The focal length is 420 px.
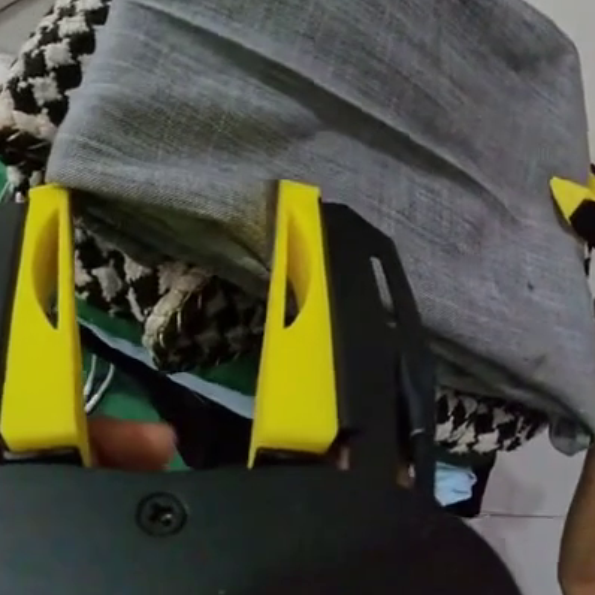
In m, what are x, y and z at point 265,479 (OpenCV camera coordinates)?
(-0.003, 0.026, 0.060)

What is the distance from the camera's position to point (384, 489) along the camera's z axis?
0.205ft

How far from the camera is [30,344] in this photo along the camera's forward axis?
0.069 meters

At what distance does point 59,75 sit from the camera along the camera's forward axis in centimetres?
13.5

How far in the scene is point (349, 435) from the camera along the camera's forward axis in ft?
0.250

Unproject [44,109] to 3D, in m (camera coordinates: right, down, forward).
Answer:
(-0.098, -0.072, 0.132)

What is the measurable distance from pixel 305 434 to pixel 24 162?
0.504 ft

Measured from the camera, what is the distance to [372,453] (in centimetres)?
7.4

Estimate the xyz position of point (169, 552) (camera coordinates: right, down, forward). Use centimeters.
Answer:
(-1.4, 3.4, 5.0)

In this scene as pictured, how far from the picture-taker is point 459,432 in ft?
0.766

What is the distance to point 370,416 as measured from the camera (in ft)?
0.258

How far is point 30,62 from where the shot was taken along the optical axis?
13.2 centimetres

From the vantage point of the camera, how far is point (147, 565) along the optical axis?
48 millimetres
